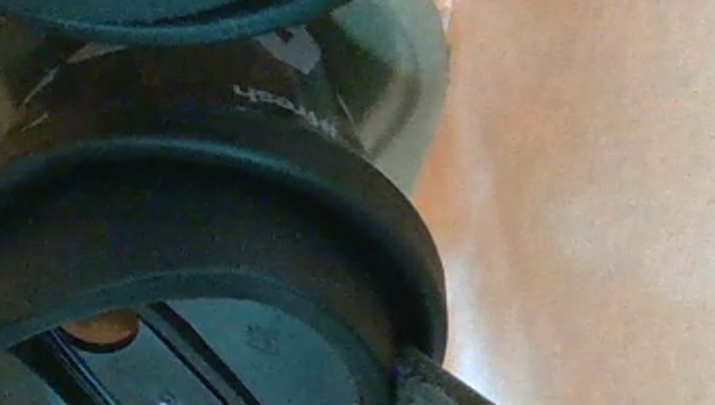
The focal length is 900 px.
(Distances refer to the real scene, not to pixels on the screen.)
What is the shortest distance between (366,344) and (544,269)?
0.166 metres

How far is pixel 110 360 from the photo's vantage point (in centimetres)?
13.4

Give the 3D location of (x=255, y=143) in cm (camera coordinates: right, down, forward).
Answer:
(-1.5, -0.8, 12.8)

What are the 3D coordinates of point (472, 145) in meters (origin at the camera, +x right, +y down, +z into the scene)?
(0.030, -0.015, 0.263)

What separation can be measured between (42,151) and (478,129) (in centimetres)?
15.5

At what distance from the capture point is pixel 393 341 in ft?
0.456

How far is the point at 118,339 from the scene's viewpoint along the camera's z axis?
0.434ft

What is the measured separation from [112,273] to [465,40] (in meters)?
0.151

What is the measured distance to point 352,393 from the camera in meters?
0.136

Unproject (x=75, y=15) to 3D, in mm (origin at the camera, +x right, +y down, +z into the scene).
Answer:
(-38, -25, 119)

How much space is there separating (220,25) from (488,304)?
18.6 cm

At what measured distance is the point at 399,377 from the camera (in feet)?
0.441

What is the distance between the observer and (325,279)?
0.416ft

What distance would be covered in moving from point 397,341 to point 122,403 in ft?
0.147

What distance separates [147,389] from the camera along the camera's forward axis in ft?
0.449

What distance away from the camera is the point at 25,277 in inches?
4.66

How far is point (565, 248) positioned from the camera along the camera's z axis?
0.284m
